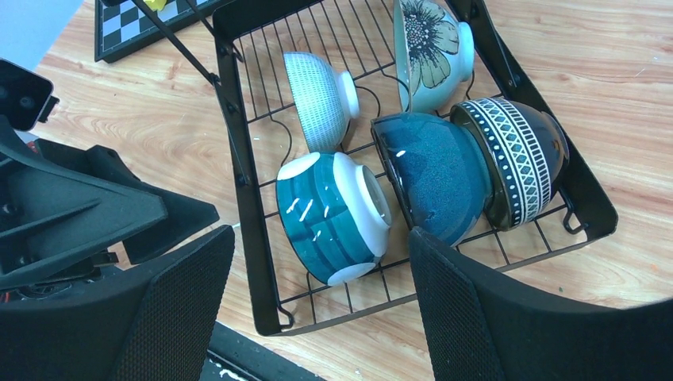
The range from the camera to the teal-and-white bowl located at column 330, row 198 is 10 inches.
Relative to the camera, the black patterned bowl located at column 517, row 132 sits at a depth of 9 inches.
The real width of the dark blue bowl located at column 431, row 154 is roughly 3 inches.
